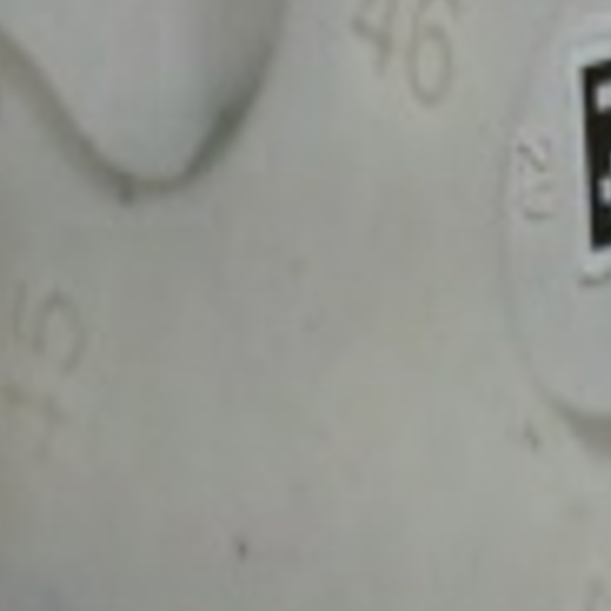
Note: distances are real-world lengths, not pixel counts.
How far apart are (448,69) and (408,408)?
0.055 ft

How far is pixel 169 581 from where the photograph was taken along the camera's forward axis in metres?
0.09

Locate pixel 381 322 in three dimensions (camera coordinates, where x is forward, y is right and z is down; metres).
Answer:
(0.090, 0.007, 0.001)

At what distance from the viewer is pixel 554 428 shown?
9.1 centimetres

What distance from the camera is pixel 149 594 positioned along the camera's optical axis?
9.2 cm

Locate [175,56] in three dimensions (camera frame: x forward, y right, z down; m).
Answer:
(0.198, -0.024, -0.026)

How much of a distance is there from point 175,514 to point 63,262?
0.02 metres

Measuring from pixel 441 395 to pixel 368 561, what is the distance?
1.0 cm

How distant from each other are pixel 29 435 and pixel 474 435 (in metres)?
0.04

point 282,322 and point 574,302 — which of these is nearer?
point 282,322

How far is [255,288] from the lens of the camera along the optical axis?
90mm

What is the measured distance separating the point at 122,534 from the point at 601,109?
0.13 meters

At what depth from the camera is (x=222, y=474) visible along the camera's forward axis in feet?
0.30

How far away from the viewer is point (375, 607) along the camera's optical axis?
0.303 ft

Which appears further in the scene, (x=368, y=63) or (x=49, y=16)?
(x=49, y=16)

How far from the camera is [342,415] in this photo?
91 millimetres

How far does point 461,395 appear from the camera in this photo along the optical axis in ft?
0.30

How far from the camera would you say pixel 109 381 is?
91mm

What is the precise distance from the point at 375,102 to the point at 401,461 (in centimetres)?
1.8

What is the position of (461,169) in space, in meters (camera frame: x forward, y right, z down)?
(0.089, 0.013, -0.007)

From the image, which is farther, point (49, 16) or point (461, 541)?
point (49, 16)
